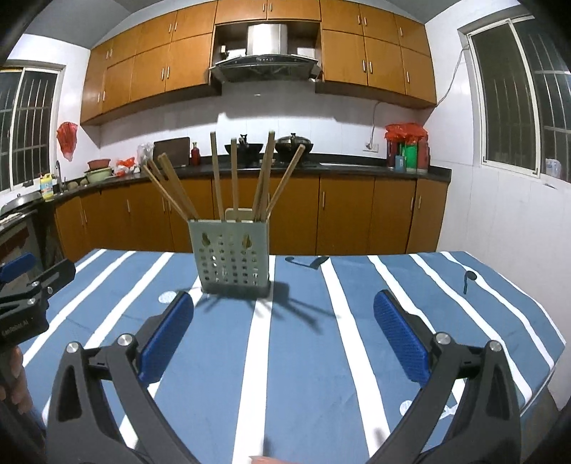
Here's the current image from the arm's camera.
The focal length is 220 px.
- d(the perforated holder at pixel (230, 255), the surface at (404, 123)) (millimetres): 2231
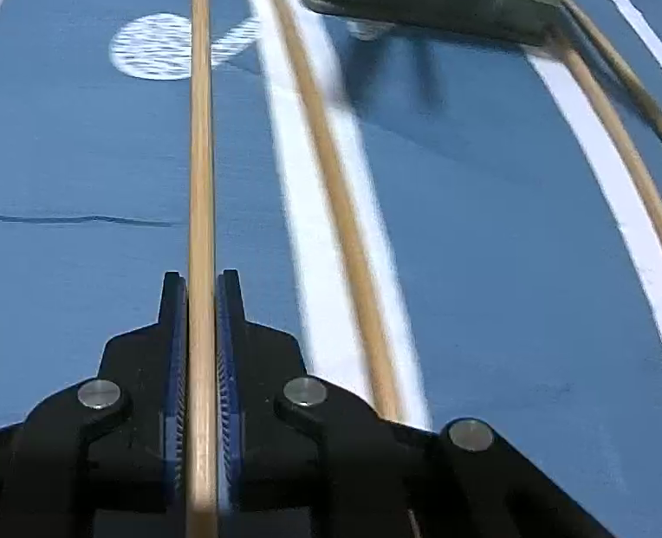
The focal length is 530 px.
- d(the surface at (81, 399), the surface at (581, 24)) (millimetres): 310
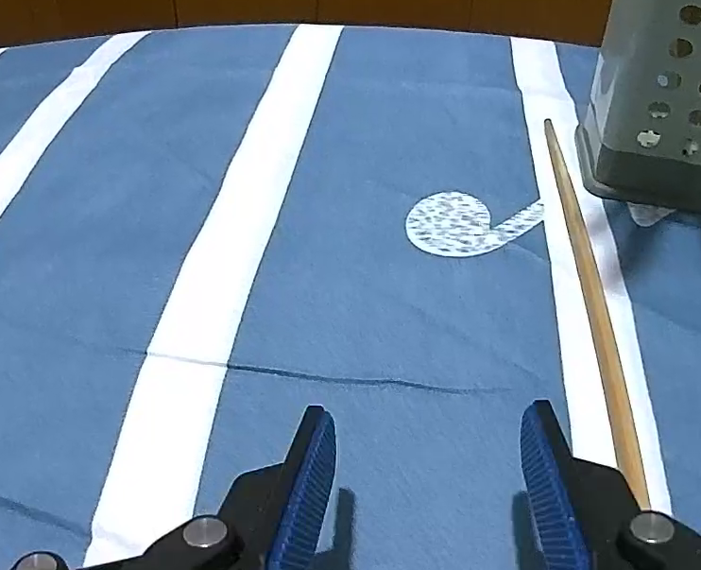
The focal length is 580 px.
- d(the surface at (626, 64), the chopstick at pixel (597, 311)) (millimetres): 95
